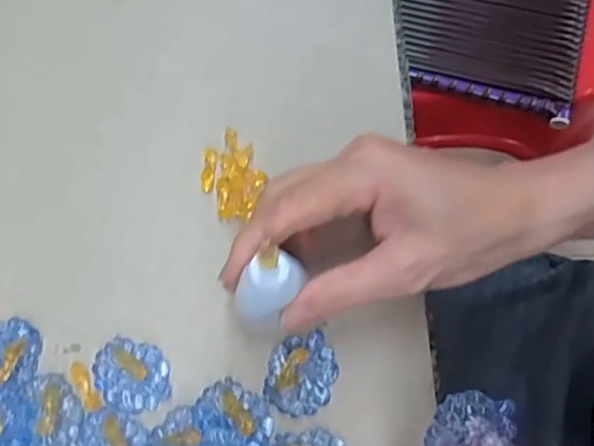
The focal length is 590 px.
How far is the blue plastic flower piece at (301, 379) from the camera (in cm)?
27.1
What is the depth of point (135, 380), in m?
0.268
